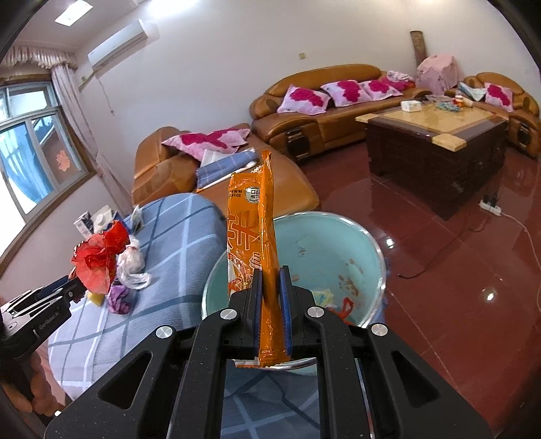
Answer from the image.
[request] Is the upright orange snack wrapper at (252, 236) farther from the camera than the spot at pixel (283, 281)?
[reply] Yes
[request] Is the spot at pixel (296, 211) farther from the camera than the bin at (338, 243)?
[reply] Yes
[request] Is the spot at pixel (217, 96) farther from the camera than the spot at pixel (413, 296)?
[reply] Yes
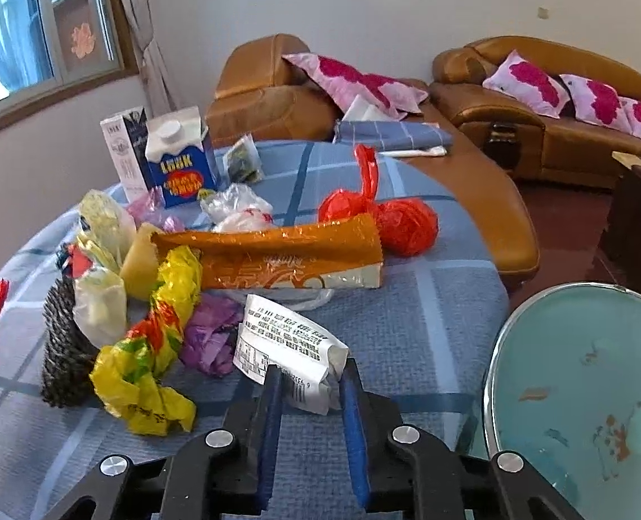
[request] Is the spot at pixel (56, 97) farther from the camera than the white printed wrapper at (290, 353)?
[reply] Yes
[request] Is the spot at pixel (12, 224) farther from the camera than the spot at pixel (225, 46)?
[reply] No
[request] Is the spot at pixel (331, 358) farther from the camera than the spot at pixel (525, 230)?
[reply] No
